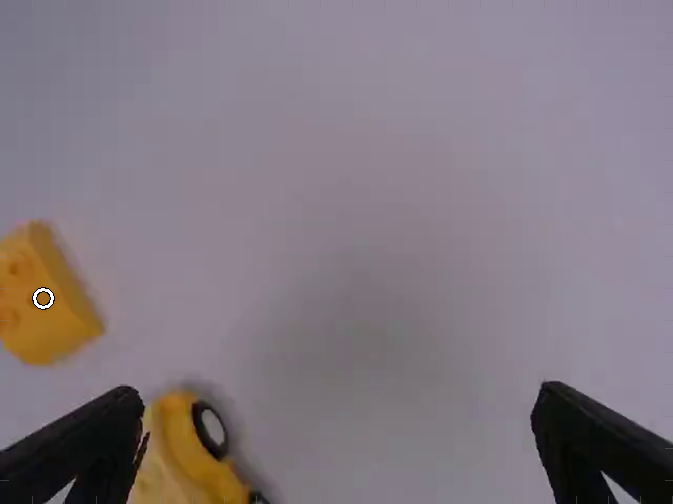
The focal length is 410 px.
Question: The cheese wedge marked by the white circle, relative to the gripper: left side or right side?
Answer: Left.

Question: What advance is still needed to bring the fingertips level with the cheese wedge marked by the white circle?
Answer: 8.1 cm.

